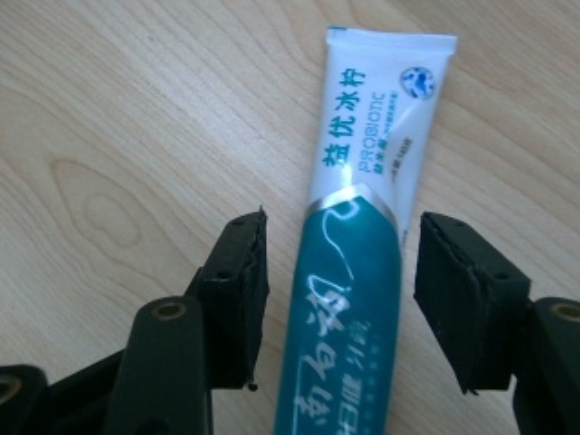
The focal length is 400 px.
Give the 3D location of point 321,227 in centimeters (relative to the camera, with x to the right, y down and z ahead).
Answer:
(1.0, 0.3, 11.9)

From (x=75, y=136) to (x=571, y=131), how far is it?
0.19m

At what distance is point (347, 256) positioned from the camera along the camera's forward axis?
0.12 metres

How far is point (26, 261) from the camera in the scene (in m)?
0.14

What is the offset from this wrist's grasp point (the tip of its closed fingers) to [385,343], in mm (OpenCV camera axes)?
(14, 31, 4)

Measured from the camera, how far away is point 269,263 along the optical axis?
14.0cm

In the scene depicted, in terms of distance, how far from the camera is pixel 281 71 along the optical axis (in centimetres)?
15.2

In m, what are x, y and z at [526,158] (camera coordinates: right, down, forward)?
(0.088, -0.022, 0.142)

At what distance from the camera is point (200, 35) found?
156 mm

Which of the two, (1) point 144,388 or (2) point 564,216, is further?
(2) point 564,216

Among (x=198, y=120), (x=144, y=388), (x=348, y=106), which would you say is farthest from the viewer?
(x=198, y=120)

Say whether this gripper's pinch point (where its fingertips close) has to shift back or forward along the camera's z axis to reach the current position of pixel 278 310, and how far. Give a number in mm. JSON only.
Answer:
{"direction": "forward", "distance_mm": 25}

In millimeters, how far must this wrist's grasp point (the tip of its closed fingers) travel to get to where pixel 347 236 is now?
6

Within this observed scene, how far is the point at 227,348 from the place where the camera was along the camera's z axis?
73 mm

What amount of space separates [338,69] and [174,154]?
0.07 metres

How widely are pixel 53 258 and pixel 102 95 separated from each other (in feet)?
0.21

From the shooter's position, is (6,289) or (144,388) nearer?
(144,388)

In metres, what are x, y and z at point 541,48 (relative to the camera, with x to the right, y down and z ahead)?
(0.099, -0.067, 0.149)

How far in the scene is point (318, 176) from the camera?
125 millimetres

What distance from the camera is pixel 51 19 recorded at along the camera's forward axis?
6.31 inches

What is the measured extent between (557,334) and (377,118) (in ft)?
0.28

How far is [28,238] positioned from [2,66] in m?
0.07

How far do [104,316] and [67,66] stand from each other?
0.10m

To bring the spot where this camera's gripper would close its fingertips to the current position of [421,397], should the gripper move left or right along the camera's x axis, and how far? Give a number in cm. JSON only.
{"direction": "right", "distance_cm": 2.9}

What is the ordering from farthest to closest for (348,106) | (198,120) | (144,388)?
(198,120) > (348,106) > (144,388)

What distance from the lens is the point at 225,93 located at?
151 mm

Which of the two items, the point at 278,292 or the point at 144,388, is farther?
the point at 278,292
